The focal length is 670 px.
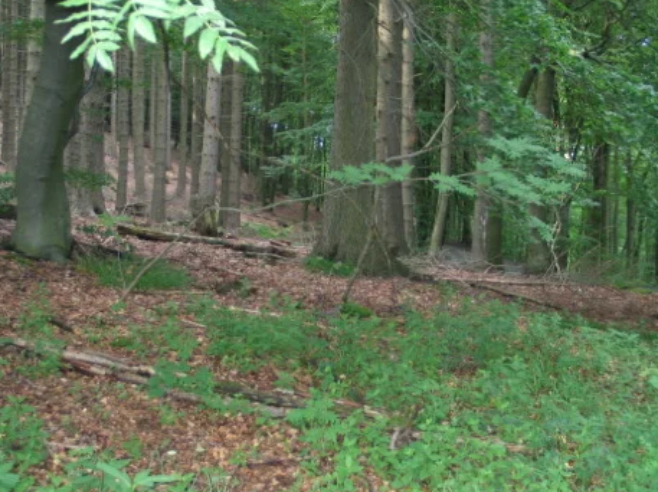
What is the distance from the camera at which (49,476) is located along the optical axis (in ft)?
12.1

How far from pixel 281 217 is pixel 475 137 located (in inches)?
857

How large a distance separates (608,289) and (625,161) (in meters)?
3.11

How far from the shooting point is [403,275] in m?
10.1

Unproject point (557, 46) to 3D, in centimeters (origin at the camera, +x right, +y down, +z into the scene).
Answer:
(261, -227, 775)

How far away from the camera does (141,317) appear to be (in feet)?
21.0

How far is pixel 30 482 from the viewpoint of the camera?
3.58m

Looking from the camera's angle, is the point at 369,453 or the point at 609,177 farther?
the point at 609,177

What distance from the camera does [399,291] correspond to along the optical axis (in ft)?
29.4

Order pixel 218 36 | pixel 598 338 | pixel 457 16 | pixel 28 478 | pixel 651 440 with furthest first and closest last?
pixel 457 16 → pixel 598 338 → pixel 651 440 → pixel 28 478 → pixel 218 36

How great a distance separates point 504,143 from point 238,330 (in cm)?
281

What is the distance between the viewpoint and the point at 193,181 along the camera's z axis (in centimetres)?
2165

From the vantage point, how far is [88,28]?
6.30 feet

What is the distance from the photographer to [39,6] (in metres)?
12.1

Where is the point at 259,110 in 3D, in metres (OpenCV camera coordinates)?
(-2.73, -5.37, 26.91)

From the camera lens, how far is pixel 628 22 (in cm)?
1158

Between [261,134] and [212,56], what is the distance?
2809 cm

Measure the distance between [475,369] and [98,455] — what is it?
138 inches

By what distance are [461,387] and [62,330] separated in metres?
3.41

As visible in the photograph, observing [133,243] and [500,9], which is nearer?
[500,9]

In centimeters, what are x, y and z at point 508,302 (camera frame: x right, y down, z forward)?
(261, 83, 972)

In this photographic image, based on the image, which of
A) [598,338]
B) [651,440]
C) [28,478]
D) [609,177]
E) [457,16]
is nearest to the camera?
[28,478]
